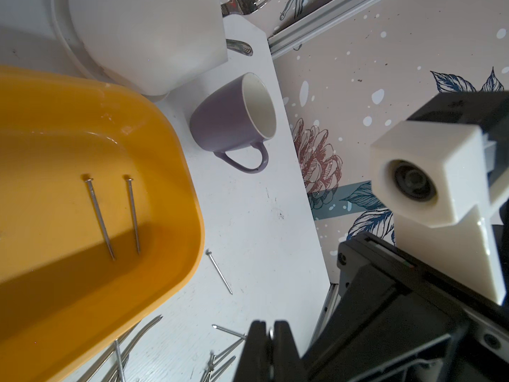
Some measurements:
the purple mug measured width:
0.10 m
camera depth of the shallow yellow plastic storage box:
0.17 m
